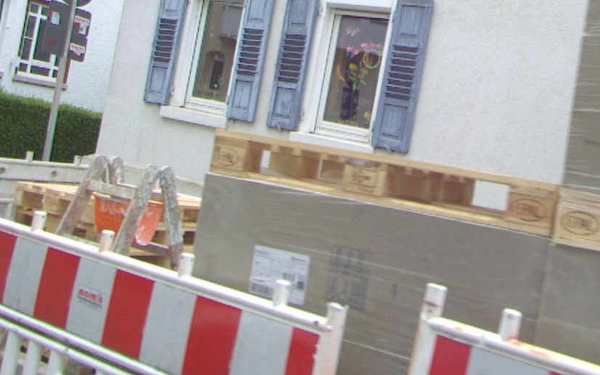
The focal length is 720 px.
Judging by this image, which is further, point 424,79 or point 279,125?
point 279,125

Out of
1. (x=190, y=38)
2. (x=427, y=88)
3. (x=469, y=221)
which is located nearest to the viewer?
(x=469, y=221)

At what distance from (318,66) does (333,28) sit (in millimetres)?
437

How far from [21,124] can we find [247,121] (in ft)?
21.9

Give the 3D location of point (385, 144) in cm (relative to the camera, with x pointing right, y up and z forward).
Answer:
(87, 42, 723)

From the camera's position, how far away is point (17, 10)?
15.7 m

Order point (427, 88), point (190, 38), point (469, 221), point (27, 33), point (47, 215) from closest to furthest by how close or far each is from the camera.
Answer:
point (469, 221), point (47, 215), point (427, 88), point (190, 38), point (27, 33)

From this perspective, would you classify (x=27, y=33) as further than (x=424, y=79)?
Yes

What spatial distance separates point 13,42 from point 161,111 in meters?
7.88

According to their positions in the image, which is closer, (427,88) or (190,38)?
(427,88)

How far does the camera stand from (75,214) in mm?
4784

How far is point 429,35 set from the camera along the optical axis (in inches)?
276

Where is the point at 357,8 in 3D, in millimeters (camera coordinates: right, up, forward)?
(619, 1849, 7626)

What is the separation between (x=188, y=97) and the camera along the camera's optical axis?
30.5 ft

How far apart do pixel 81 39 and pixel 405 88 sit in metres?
3.07

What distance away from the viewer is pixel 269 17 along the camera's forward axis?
8293 millimetres

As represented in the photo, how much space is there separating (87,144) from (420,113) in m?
9.15

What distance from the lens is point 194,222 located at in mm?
5548

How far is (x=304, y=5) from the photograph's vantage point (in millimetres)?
7976

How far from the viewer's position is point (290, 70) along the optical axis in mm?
8081

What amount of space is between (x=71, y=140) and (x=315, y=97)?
25.4 feet

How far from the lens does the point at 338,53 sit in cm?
807

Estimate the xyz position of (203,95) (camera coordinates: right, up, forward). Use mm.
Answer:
(-1193, 1155, 9539)
